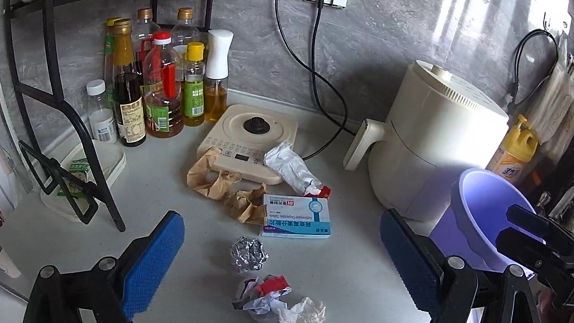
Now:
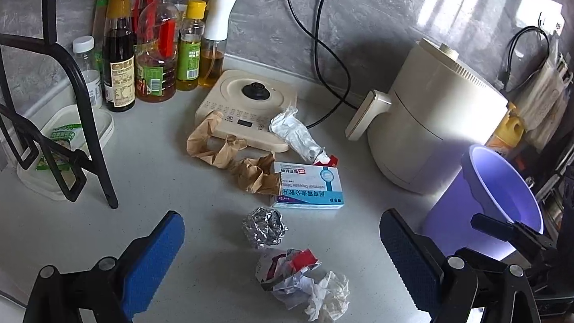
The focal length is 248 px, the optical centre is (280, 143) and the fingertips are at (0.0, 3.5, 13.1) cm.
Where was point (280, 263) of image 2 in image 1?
[250, 286]
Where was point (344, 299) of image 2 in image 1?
out of view
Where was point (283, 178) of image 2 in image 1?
[270, 209]
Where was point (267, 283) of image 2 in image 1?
[235, 303]
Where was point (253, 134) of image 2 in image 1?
[248, 168]
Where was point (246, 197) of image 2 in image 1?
[237, 226]
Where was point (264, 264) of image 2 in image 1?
[240, 287]
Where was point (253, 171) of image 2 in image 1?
[243, 203]
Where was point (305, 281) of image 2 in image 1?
[276, 304]
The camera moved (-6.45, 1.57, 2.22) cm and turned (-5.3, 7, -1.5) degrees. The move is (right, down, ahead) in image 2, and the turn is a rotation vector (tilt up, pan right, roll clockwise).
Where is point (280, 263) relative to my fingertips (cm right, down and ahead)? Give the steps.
In image 1: (250, 286)
Lens distortion: too large to triangulate
Depth ≈ 21.3 cm
Right of the camera ≈ 0.0 cm
Down from the camera ≈ 11.2 cm
Offset = (right, down, depth) - fingertips = (0.0, 11.2, 21.3) - (0.0, 3.5, 13.1) = (0.0, 7.7, 8.2) cm
Is that point where the fingertips would close? no
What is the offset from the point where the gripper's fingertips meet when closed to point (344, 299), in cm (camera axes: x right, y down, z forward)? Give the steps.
In image 1: out of view, so can't triangulate
Depth ≈ 24.1 cm
Right of the camera ≈ 7.4 cm
Down from the camera ≈ 18.1 cm
Offset = (right, down, depth) - fingertips = (7.4, 18.1, 24.1) - (0.0, 3.5, 13.1) = (7.4, 14.6, 11.0) cm
Is that point where the fingertips would close? no
